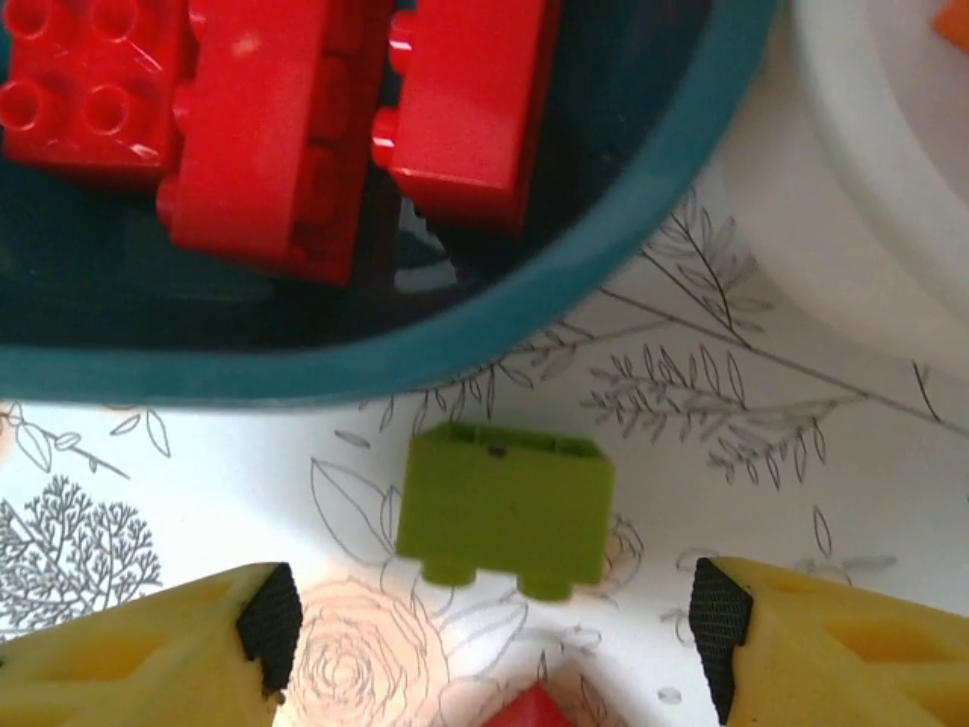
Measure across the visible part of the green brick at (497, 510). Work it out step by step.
Actual span: about 3.1 cm
Endpoints: (402, 497), (609, 526)
Apparent span = sqrt((609 - 402)^2 + (526 - 497)^2) = 209 px
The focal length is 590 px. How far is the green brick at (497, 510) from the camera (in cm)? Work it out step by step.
Distance from the camera = focal length * actual span / apparent span = 590 * 3.1 / 209 = 8.8 cm
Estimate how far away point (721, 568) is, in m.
0.084
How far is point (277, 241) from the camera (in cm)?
9.0
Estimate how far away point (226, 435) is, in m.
0.125
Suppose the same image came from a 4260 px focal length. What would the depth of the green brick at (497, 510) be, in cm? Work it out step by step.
Distance from the camera = focal length * actual span / apparent span = 4260 * 3.1 / 209 = 63.2 cm
